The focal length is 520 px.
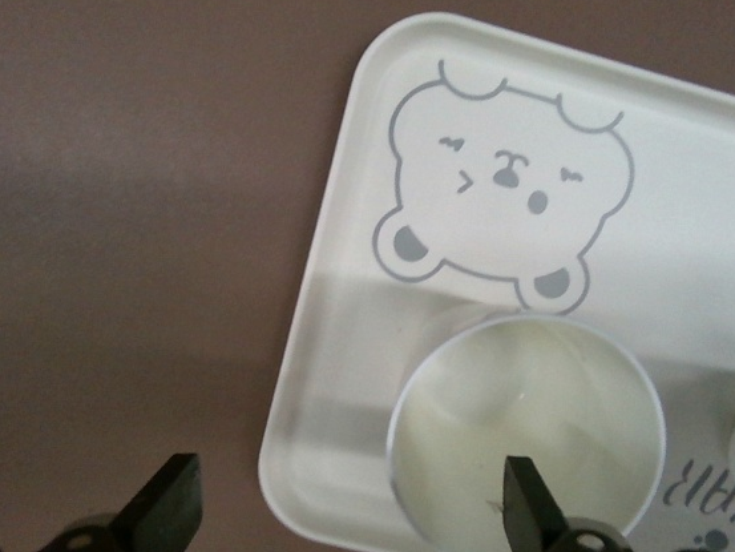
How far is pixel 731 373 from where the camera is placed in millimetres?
218

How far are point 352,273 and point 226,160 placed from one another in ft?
0.231

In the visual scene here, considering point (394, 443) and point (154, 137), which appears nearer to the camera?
point (394, 443)

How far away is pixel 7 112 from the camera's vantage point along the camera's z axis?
8.56 inches

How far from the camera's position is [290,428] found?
0.220m

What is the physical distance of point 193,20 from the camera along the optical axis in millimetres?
212

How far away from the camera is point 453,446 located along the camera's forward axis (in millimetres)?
209

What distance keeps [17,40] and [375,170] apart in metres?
0.154

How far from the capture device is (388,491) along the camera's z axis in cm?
22.5

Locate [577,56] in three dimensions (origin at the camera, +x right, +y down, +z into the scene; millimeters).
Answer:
(81, -84, 196)

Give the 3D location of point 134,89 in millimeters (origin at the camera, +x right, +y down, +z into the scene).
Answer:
(-95, -76, 215)

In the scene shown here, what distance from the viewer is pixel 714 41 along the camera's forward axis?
208 millimetres

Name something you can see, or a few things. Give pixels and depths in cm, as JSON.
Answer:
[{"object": "tray", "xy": [355, 230], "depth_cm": 21.5}]

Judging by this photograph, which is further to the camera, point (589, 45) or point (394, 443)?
point (589, 45)

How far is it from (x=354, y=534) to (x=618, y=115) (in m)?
0.209

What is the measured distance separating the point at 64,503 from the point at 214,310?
11.3 cm

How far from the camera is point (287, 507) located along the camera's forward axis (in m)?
0.218

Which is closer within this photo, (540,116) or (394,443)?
(394,443)
